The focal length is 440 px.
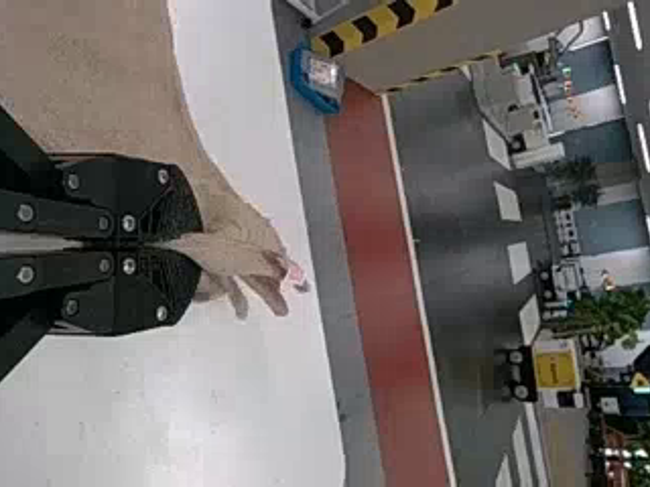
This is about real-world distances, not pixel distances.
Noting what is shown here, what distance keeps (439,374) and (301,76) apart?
2171mm

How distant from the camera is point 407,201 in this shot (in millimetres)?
3100

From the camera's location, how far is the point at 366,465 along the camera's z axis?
2.11m

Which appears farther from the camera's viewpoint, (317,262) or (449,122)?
(449,122)

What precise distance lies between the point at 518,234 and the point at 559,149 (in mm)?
2085

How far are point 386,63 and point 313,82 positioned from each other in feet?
1.99

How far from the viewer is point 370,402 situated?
222.6 centimetres

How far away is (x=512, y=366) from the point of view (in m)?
4.86

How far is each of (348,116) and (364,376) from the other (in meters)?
1.45

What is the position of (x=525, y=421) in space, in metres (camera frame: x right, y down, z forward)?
(2.331, 2.073, 4.976)

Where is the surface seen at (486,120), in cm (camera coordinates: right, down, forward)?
(240.7, -183.2, 640.3)

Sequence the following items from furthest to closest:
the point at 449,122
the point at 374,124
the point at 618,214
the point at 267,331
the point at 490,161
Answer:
the point at 618,214 → the point at 490,161 → the point at 449,122 → the point at 374,124 → the point at 267,331

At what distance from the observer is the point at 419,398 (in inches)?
106.32

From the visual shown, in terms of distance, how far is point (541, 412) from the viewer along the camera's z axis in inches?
229.56

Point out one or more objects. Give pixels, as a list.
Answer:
- towel [78, 70]

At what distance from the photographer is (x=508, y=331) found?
17.043ft

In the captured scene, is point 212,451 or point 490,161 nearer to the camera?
point 212,451

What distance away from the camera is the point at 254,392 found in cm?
38.5
